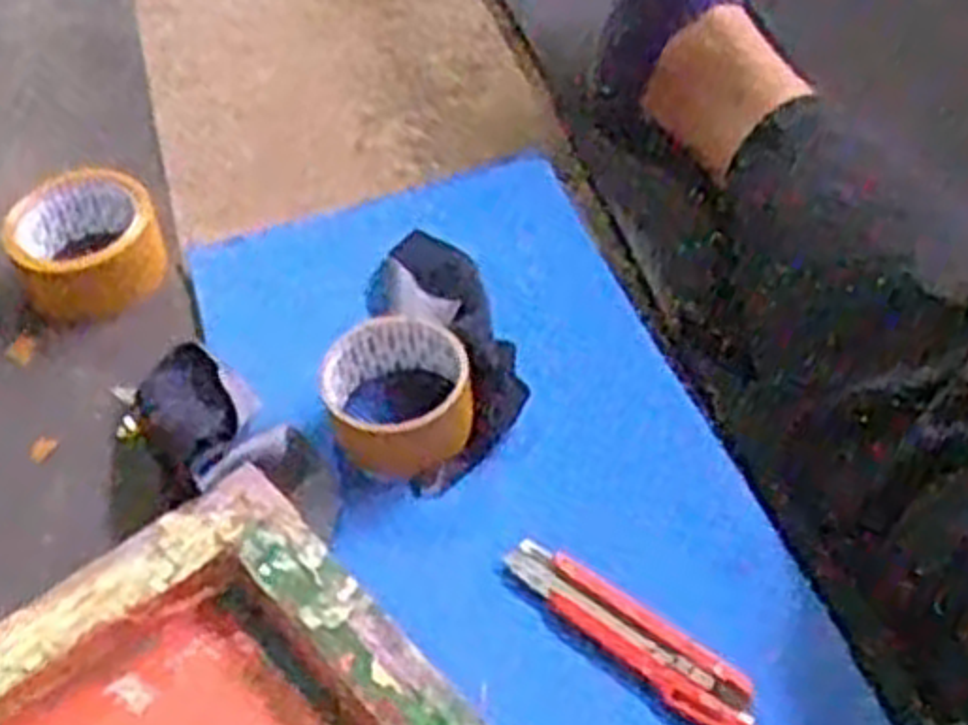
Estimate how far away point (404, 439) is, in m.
0.753
